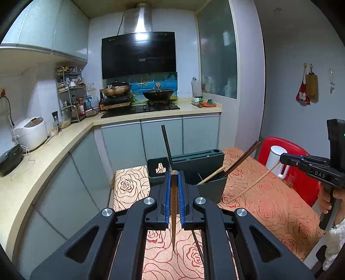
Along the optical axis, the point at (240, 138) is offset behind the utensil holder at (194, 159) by 71.3 cm.
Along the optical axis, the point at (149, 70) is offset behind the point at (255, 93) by 41.9 cm.
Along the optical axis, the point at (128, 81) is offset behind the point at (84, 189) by 69.8 cm.
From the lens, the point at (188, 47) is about 136.7 cm away.
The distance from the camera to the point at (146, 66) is 128.6 cm.
